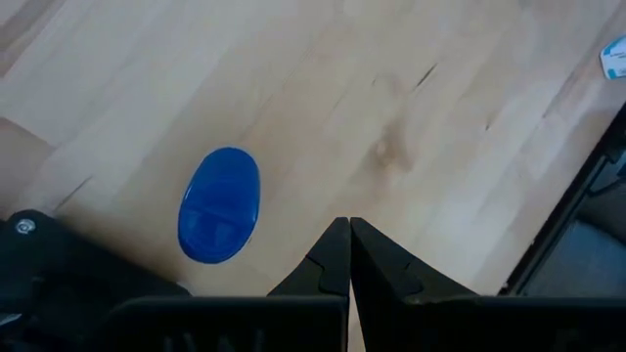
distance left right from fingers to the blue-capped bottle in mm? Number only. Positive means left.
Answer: 67
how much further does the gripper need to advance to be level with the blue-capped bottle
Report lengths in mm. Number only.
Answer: 74
